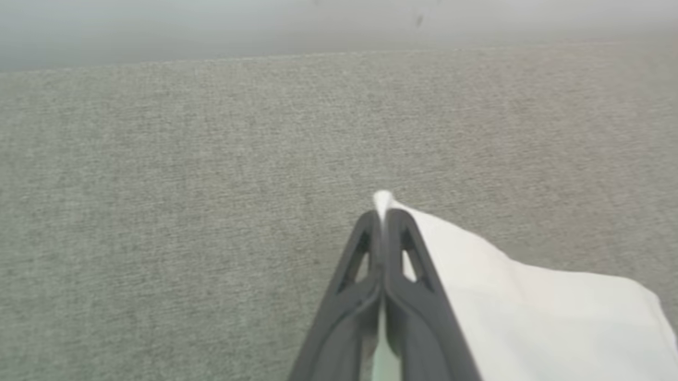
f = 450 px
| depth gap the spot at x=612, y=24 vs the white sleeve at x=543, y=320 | 29 centimetres |
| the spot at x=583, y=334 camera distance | 15 centimetres |
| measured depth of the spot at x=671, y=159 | 21 centimetres |
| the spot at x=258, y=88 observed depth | 20 centimetres |
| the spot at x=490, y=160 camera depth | 19 centimetres |
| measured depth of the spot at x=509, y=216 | 18 centimetres |
